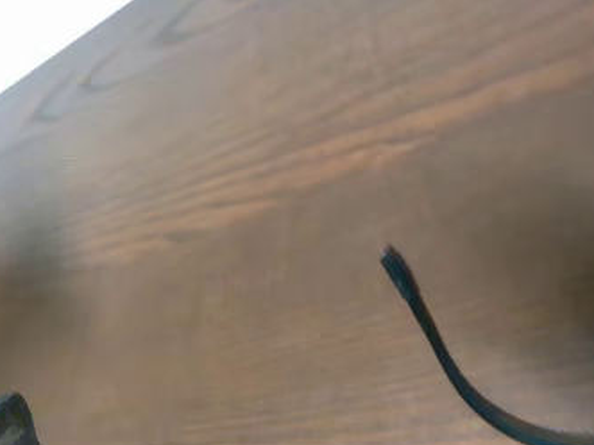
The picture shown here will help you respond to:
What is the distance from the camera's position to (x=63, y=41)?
27.10 inches

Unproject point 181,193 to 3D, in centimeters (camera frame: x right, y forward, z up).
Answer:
(-8.5, 43.3, 2.1)

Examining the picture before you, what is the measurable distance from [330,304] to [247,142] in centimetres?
15.3

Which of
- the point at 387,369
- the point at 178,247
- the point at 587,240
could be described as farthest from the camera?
the point at 178,247

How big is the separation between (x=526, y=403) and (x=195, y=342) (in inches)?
7.89

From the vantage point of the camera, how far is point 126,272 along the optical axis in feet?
1.416

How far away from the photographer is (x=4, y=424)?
87 mm

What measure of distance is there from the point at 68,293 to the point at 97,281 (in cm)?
3.4

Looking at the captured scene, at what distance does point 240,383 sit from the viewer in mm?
321

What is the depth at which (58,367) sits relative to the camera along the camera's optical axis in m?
0.429

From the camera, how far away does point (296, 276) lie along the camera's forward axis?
33.3 cm

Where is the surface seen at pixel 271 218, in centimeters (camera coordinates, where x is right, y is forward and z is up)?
(-1.6, 36.6, 0.2)

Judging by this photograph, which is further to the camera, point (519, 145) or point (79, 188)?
point (79, 188)

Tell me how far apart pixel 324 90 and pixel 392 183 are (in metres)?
0.101

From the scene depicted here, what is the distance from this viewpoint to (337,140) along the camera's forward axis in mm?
362

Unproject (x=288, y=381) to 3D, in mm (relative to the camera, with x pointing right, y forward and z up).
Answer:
(-4, 303, -84)

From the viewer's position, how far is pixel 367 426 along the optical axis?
267 mm

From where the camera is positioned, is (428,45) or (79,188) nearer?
(428,45)

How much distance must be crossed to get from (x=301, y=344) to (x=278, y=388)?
0.087ft

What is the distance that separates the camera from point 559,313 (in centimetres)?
23.9

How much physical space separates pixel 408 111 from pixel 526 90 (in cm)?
6.7

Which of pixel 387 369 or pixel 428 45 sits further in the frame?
pixel 428 45

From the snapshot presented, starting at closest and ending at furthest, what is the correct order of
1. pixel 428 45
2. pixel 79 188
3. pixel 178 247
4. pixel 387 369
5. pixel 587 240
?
pixel 587 240 < pixel 387 369 < pixel 428 45 < pixel 178 247 < pixel 79 188
